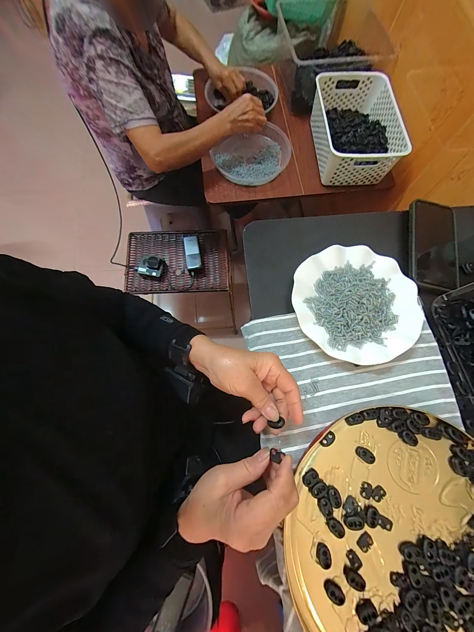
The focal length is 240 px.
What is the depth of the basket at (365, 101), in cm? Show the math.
Opposite edges: (360, 71), (360, 185)
True size ~ 33.1 cm
Size in pixels = 185 - 71 = 114 px
Distance from the camera = focal length * true size / size in pixels = 240 * 33.1 / 114 = 69.7 cm
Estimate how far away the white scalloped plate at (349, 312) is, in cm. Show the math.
Opposite edges: (292, 305), (421, 305)
True size ~ 19.5 cm
Size in pixels = 421 - 292 = 129 px
Distance from the camera = focal length * true size / size in pixels = 240 * 19.5 / 129 = 36.3 cm
